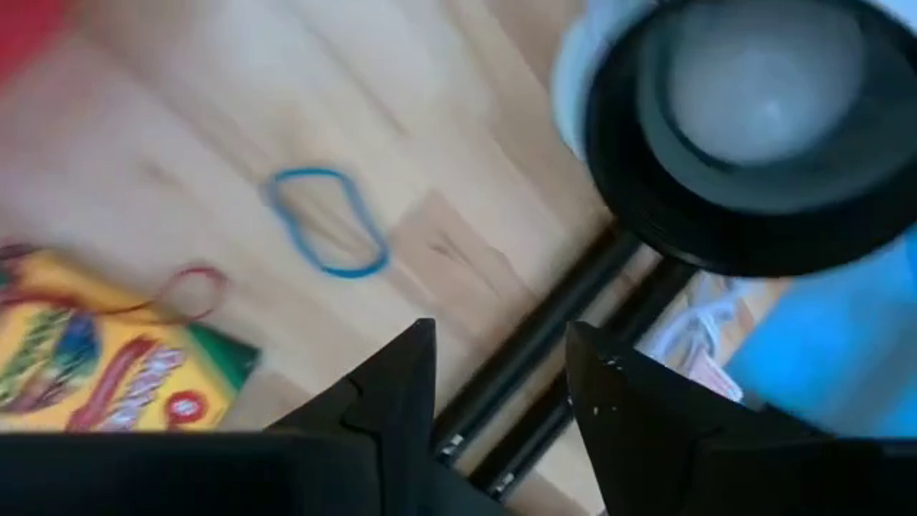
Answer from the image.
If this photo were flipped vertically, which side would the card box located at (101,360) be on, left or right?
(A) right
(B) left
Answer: (B)
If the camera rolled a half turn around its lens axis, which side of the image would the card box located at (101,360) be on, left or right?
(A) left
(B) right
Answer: (B)
